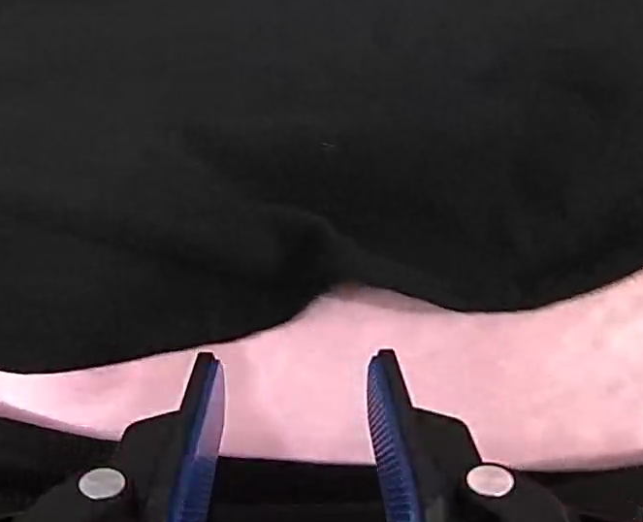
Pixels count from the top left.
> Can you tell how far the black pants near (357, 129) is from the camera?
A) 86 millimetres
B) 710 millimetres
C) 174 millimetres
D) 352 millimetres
C)
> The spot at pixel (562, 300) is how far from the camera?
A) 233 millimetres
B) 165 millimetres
B)
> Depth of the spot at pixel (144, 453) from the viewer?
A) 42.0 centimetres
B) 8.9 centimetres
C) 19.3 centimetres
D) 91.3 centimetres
B)
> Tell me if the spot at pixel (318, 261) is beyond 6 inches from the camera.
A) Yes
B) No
A)
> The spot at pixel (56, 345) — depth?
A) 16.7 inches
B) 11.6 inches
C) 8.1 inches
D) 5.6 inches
C)
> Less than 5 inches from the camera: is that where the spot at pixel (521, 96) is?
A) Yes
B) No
B)
